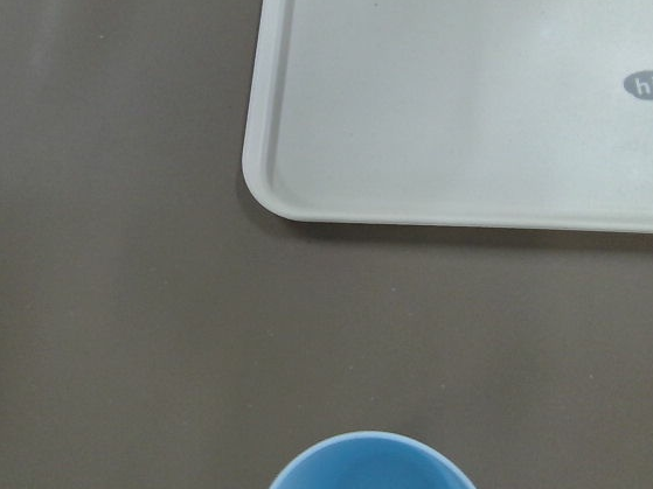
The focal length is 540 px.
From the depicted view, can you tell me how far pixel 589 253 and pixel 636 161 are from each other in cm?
5.1

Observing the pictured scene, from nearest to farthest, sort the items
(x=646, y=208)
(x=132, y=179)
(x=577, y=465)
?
(x=577, y=465)
(x=646, y=208)
(x=132, y=179)

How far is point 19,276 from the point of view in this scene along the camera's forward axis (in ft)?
0.980

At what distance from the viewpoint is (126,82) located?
321 mm

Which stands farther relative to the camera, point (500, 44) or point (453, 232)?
point (500, 44)

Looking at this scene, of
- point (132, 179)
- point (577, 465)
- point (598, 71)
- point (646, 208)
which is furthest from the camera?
point (132, 179)

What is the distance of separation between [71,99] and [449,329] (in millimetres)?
256

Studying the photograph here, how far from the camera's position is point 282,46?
307 mm

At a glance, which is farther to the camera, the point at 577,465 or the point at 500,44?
the point at 500,44

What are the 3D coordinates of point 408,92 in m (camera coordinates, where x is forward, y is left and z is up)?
(0.290, -0.043, 0.081)

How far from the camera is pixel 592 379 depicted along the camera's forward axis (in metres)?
0.241

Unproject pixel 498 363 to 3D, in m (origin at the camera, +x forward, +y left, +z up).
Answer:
(0.249, -0.079, -0.055)

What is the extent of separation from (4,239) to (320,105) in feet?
0.644

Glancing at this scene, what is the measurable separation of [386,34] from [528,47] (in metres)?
0.075

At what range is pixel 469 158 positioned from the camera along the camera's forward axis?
0.275 meters

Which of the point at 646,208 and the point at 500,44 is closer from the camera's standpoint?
the point at 646,208

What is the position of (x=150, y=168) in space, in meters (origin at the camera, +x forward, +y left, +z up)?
(0.303, 0.099, 0.043)

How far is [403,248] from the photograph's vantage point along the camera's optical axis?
269 mm

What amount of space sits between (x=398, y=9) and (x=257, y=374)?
0.212 m

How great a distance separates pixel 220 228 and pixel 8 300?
0.126m

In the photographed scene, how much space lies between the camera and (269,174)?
0.288 m

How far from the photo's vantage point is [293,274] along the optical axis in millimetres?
275

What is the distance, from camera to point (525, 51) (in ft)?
0.936
